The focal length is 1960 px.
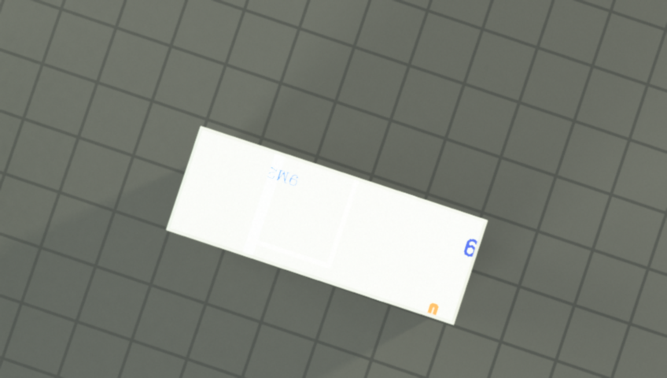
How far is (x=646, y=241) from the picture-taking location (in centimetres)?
54.9

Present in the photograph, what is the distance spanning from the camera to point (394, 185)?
0.55 metres

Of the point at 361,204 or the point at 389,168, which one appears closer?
the point at 361,204

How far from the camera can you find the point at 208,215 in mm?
459

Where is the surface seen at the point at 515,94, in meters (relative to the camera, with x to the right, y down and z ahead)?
(0.051, -0.027, 0.551)

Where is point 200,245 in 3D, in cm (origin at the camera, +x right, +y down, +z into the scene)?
(-3.7, 1.6, 54.9)

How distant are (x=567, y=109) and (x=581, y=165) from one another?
16mm

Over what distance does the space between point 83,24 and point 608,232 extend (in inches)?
6.25

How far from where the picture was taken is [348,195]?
1.505 ft

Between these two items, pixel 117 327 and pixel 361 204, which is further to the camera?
pixel 117 327

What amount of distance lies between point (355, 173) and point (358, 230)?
93 millimetres

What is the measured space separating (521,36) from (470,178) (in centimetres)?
4.2

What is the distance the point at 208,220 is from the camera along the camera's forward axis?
18.05 inches

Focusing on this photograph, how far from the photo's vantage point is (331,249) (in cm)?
45.8

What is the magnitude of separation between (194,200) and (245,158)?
0.01 metres

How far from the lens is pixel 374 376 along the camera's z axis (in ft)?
1.80

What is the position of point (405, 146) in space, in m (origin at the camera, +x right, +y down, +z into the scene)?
(0.020, -0.012, 0.550)

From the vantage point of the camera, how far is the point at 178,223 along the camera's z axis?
45.9 cm

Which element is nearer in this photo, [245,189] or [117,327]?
[245,189]

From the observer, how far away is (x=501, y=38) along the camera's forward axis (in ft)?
1.81

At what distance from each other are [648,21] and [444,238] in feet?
0.42
